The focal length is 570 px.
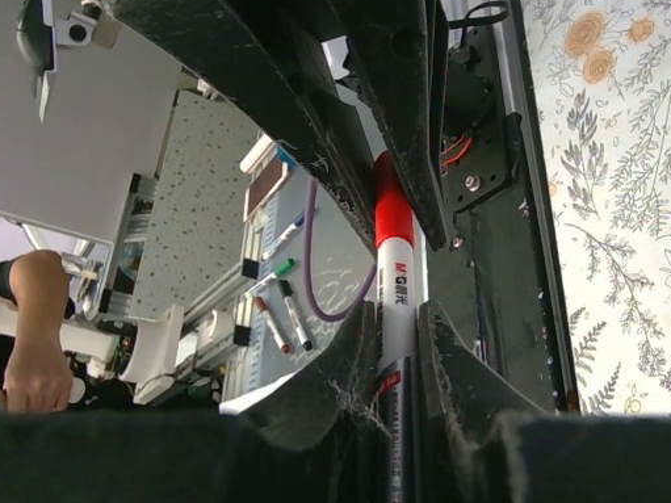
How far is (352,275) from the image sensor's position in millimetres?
646

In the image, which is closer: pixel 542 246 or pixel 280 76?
pixel 280 76

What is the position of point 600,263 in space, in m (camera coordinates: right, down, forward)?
(0.182, 0.008, 0.371)

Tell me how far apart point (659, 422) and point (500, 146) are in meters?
0.478

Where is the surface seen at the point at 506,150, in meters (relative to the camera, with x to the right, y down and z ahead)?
(0.147, -0.087, 0.476)

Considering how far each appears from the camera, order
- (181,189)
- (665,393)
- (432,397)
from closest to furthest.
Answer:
(432,397)
(665,393)
(181,189)

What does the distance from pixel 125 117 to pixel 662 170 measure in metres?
2.391

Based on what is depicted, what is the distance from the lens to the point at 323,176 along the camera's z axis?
0.554 feet

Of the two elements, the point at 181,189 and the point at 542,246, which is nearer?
the point at 542,246

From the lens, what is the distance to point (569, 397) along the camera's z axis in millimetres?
368

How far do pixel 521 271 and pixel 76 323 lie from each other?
2.687ft

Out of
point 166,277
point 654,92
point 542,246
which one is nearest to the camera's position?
point 654,92

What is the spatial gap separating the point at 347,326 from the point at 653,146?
1.093ft

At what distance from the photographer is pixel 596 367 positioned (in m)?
0.352

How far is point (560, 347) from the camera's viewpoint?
0.384 meters

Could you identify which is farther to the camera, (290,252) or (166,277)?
(166,277)

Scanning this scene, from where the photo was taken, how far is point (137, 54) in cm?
256.7

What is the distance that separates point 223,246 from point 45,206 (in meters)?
0.641

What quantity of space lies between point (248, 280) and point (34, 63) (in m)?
0.387

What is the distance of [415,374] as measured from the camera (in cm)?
9.6

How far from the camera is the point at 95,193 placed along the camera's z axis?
7.439 feet

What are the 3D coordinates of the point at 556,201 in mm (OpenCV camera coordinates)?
(169, -38, 419)

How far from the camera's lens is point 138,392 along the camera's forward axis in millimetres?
1038
